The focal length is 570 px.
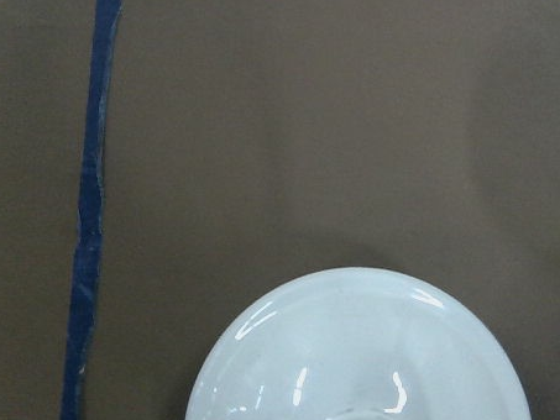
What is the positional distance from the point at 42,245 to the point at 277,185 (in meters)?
0.088

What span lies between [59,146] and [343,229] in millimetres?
109

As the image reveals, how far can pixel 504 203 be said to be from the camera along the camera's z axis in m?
0.209

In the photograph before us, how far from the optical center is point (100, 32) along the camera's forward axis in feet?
0.721

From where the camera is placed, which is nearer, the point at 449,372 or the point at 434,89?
the point at 449,372

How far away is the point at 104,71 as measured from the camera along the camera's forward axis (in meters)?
0.219

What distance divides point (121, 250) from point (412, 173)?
0.110 m

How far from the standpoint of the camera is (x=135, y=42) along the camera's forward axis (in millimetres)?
219

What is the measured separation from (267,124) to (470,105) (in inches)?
3.04

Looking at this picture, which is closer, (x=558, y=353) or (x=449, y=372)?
(x=449, y=372)

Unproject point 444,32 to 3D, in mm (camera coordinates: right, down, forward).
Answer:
(63, -68, 213)

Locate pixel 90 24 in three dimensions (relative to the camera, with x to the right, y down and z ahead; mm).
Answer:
(-72, -71, 220)

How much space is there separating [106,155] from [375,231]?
103 mm

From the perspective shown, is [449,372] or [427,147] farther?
[427,147]

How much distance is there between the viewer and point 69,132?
21.8cm

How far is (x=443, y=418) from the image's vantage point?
0.578 feet

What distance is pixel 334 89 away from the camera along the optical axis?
21.4 centimetres

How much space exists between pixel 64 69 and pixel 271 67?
0.077 m

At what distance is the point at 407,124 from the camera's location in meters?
0.212

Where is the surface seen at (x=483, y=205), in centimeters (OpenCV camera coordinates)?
(7.6, -0.2, 20.9)

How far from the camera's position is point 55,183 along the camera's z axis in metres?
0.217
